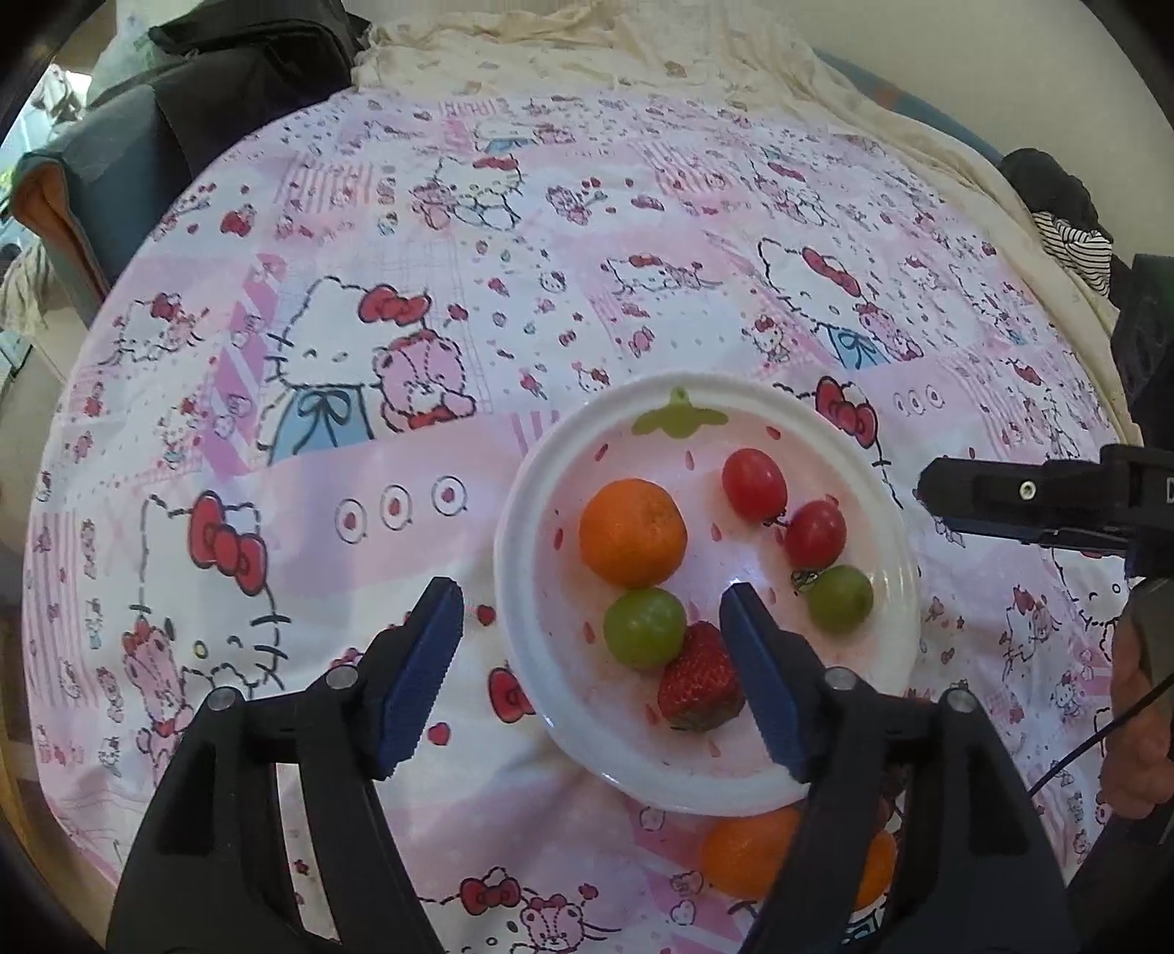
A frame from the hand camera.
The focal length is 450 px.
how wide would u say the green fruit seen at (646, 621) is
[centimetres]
3.0 cm
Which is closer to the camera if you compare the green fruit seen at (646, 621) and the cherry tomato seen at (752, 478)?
the green fruit
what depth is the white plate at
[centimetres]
14.9 cm
